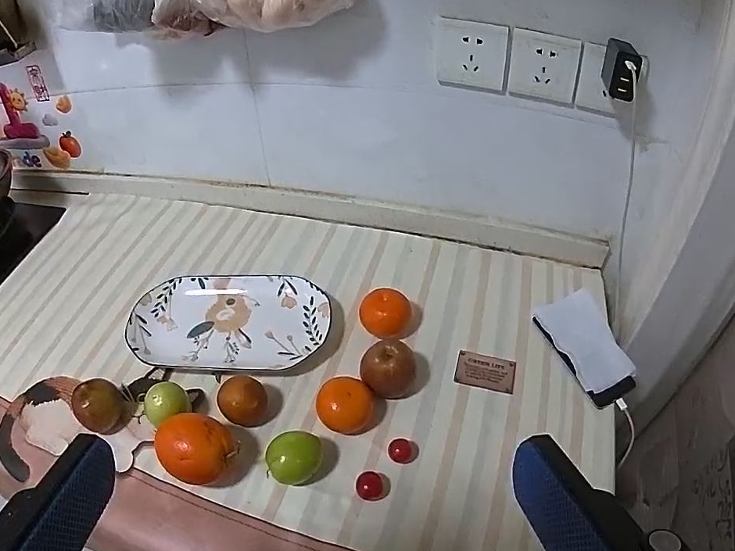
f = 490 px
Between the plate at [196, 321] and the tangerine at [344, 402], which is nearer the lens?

The tangerine is the nearer one.

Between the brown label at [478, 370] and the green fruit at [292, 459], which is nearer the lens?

The green fruit is the nearer one.

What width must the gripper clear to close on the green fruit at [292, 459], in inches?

Maybe 2.2 in.

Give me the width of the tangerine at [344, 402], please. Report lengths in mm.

Probably around 62 mm.

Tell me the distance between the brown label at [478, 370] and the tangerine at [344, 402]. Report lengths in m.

Looks like 0.180 m.

